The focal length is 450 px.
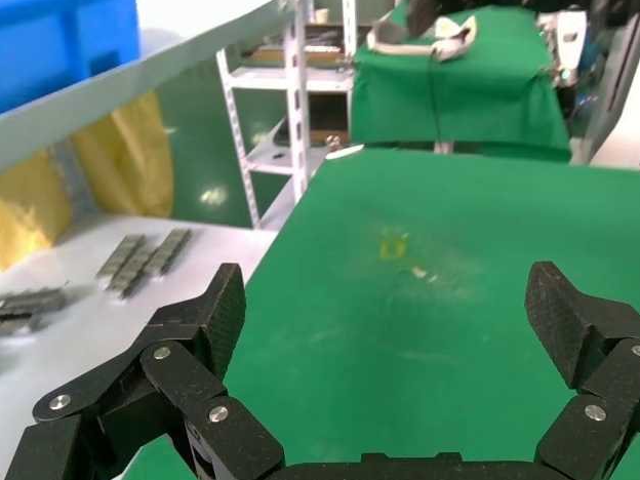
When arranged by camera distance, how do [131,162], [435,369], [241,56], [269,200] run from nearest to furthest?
[435,369]
[131,162]
[241,56]
[269,200]

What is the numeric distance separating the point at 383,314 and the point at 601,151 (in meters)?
1.62

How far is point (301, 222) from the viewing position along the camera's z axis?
0.62 m

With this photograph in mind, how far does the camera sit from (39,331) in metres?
0.62

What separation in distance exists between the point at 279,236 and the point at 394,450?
0.32 meters

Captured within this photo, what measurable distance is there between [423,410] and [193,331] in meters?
0.32

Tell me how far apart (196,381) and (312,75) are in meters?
1.48

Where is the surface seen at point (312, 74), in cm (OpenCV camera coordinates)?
(-2.3, -54.5, 147.9)

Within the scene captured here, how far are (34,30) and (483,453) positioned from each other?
410 mm

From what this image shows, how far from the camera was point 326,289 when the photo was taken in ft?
1.68

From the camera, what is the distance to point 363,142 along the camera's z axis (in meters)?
1.38

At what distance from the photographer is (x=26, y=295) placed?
65.9 cm

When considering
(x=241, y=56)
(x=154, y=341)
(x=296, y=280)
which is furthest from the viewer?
(x=241, y=56)

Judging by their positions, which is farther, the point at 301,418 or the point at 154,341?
the point at 301,418

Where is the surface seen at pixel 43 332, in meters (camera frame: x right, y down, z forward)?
(-0.370, 0.125, 0.622)

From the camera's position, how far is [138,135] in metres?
0.78

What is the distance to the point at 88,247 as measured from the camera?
30.48 inches

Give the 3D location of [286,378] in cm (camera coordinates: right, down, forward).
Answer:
(-3.0, 13.0, 41.7)

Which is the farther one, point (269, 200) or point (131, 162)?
point (269, 200)

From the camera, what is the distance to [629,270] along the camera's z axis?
0.51 metres

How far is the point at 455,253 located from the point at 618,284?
0.19 m

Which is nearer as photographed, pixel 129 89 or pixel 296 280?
pixel 129 89

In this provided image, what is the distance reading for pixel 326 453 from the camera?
357 mm
